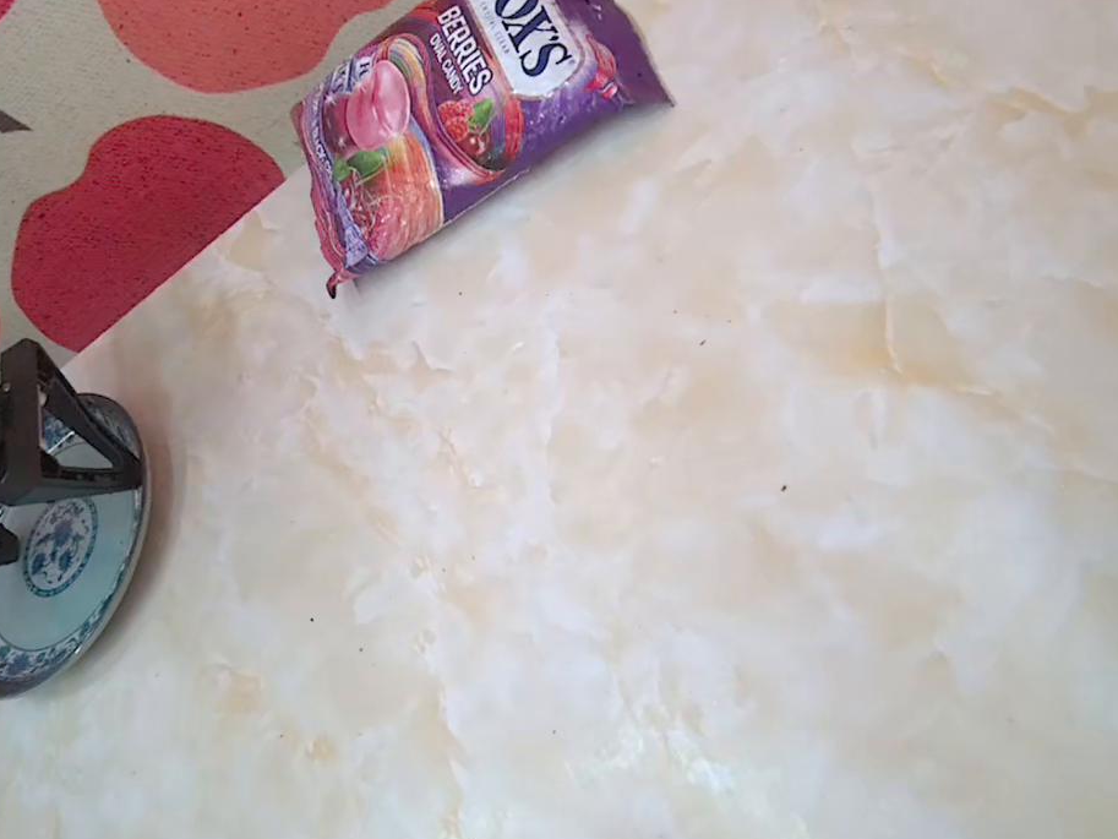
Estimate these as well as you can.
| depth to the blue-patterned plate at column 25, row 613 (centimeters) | 42.1 |
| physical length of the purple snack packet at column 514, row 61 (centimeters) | 15.7 |
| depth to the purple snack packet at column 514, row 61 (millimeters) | 352 |
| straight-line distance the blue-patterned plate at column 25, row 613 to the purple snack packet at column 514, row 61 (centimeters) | 34.4 |
